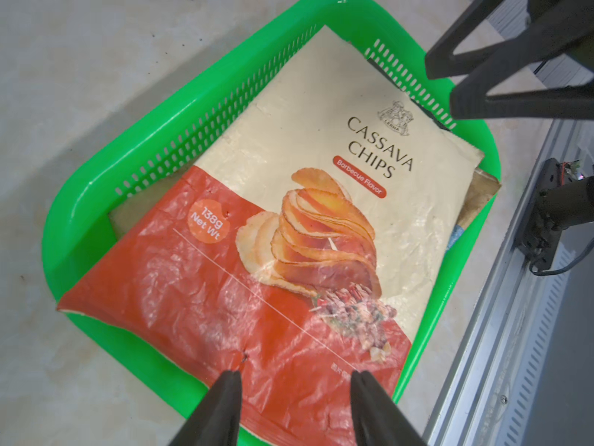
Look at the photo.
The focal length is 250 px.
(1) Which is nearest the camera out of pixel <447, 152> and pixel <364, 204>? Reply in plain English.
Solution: It looks like pixel <364, 204> is nearer.
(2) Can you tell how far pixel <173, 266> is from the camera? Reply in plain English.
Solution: Looks like 14.7 cm.
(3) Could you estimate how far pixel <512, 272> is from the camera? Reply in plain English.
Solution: Approximately 38.8 cm.
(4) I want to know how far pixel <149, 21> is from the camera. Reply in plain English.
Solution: 29.0 cm from the camera.
